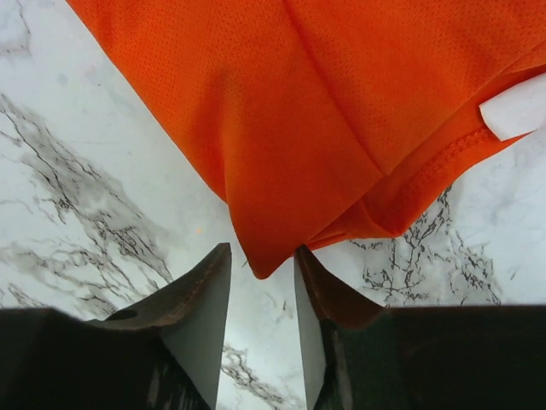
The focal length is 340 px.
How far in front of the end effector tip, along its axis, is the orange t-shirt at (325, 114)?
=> 2.7 cm
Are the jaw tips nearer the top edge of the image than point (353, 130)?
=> no
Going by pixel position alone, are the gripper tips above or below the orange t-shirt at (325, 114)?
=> below
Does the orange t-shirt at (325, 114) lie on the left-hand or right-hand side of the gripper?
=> right
